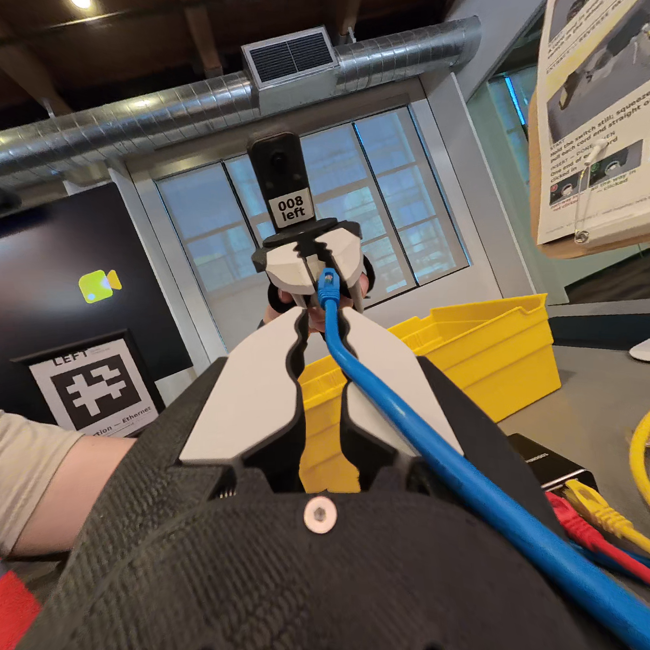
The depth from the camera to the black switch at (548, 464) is 17 cm.
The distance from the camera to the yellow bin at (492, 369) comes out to 27 cm.
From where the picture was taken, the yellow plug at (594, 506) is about 14 cm away.
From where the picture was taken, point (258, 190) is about 296 cm away.
